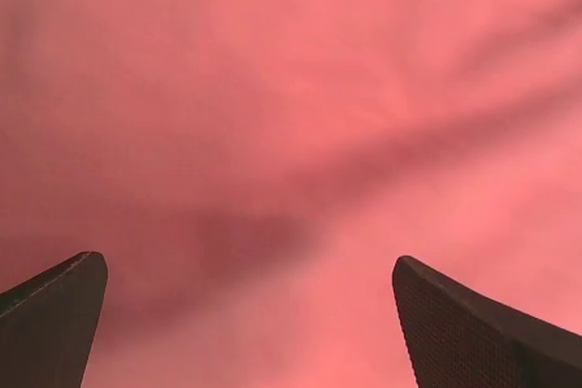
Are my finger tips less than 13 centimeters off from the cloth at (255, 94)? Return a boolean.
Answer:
true
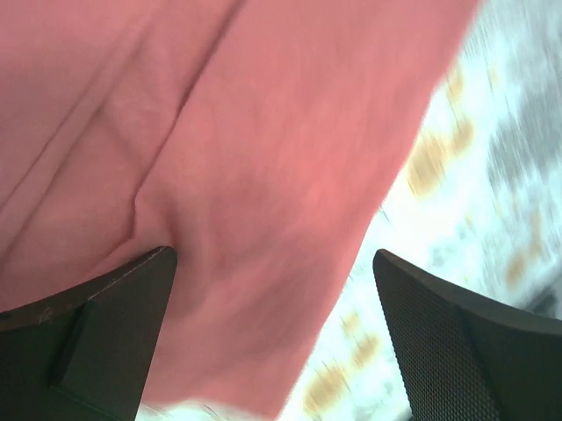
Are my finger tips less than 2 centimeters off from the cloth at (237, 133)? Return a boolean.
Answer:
false
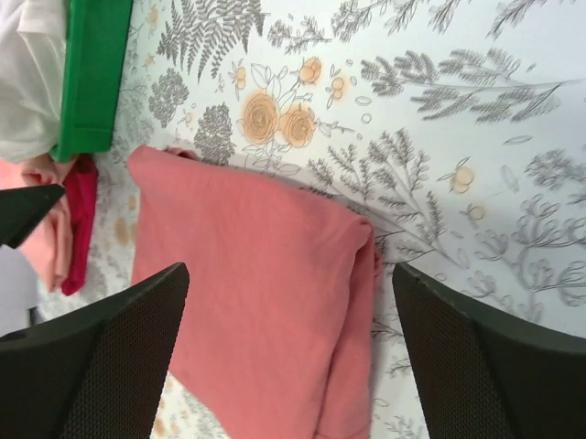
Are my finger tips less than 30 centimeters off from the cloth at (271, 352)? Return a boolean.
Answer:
true
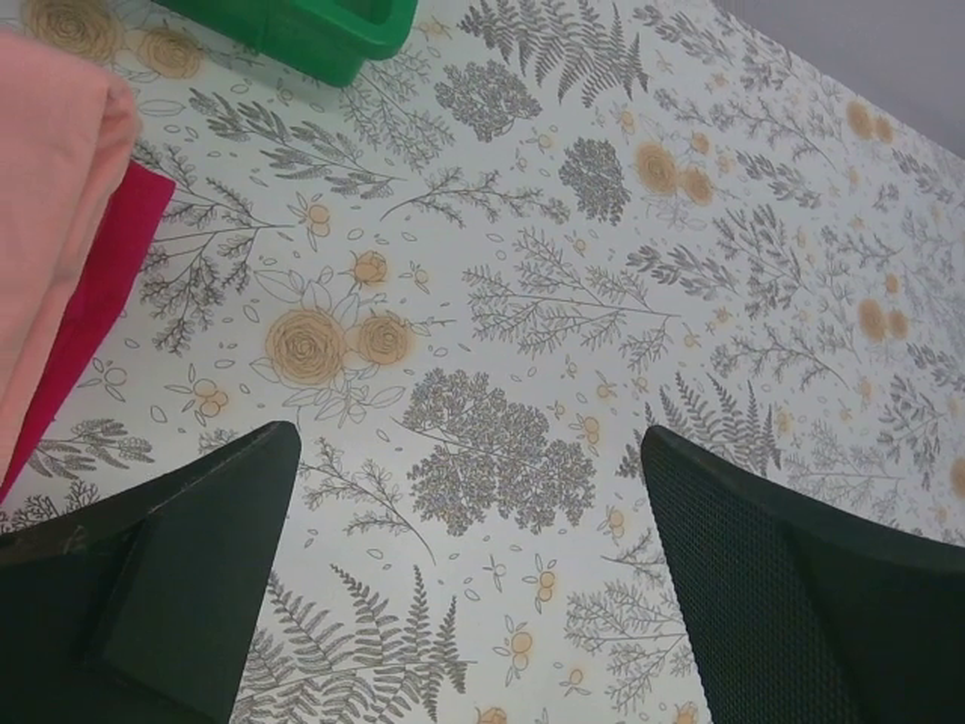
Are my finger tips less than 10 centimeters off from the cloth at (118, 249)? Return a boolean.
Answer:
false
